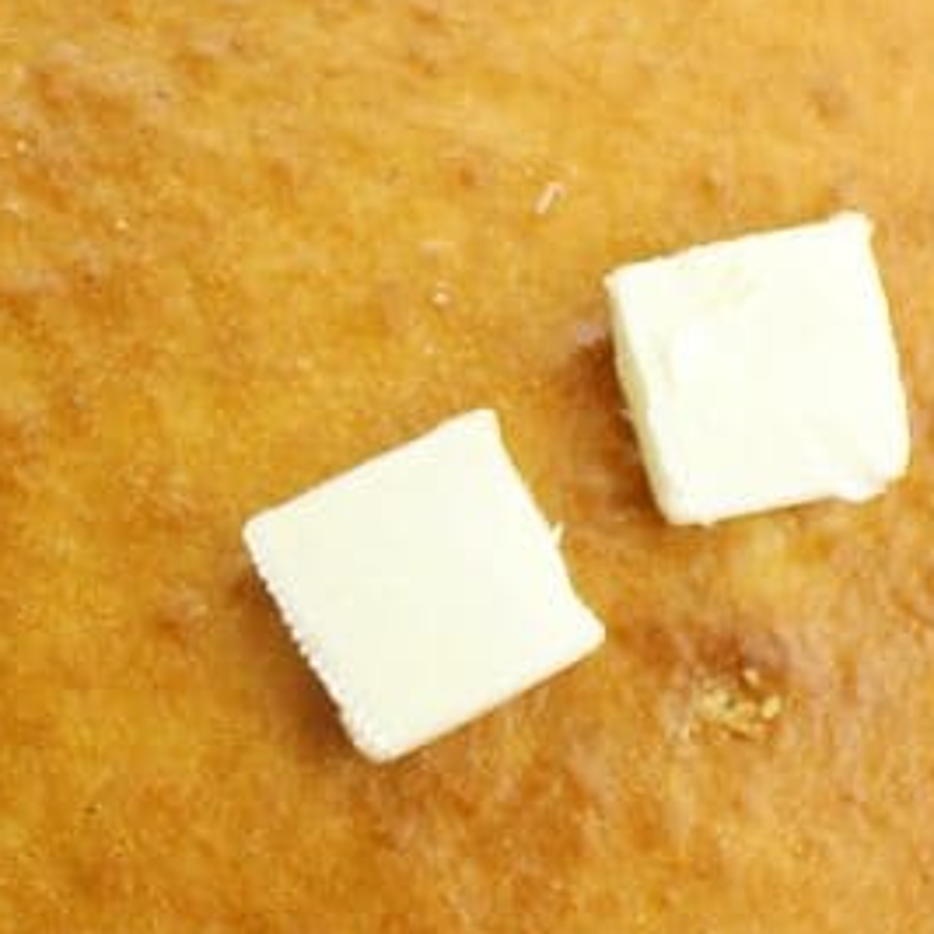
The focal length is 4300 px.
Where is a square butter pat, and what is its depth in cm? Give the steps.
Position in the image: (421, 585)
Endpoints: (302, 491), (550, 676)
Apparent span = √((550 − 302)² + (676 − 491)²) = 309 px
True span ≈ 3.7 cm
Depth = focal length × true span ÷ apparent span = 4300 × 3.7 ÷ 309 = 51.5 cm
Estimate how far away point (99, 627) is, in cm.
52.8
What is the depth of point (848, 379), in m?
0.512
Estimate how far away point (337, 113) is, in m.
0.535
